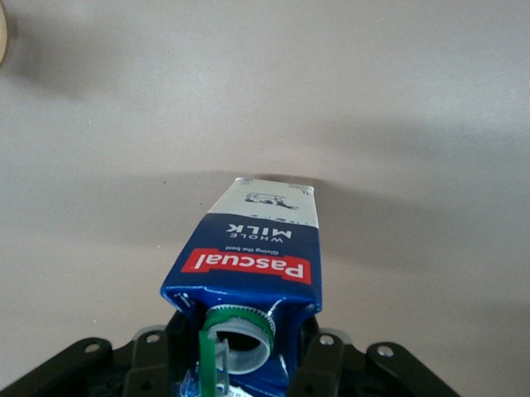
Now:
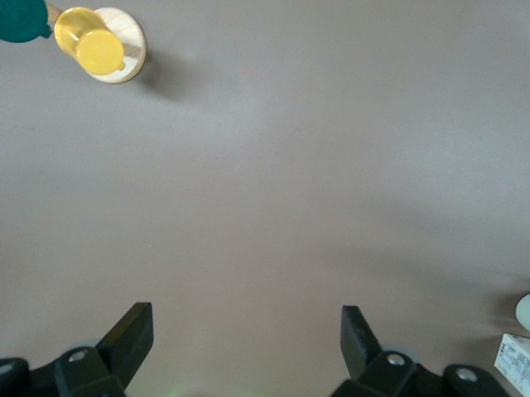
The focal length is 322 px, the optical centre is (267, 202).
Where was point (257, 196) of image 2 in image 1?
hidden
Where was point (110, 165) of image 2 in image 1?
[4, 215]
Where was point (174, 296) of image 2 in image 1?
hidden
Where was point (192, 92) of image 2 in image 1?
[101, 79]
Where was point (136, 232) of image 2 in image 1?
[70, 308]
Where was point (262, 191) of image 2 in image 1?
hidden
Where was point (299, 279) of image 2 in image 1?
hidden
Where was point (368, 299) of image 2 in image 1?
[432, 362]
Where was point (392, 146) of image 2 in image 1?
[459, 123]
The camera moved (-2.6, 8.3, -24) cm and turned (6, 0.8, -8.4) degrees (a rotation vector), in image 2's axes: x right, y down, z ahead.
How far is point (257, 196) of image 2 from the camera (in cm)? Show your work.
Match in image 1: hidden, so can't triangulate
Estimated depth ≈ 61.4 cm
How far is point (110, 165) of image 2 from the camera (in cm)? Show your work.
Match in image 1: (4, 215)
Lens distortion: small
Corrected for the turn = (4, 215) rotated by (-6, -0.8, 8.4) degrees = (-6, 210)
Shift in x = -6 - 110 = -116 px
Pixels from centre = -6 - 267 = -273 px
Depth = (focal length * move right - pixels from centre * move ahead) / shift = (322 * (-2.6) - (-273) * (-24)) / (-116) = (-837.2 - 6552) / (-116) = -7389.2 / (-116) = 63.7 cm
